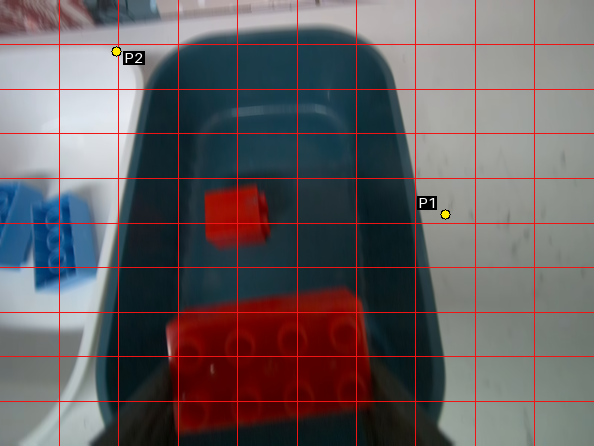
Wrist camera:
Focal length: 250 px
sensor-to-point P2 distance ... 16.9 cm
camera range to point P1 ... 21.0 cm
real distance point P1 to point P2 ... 27.5 cm
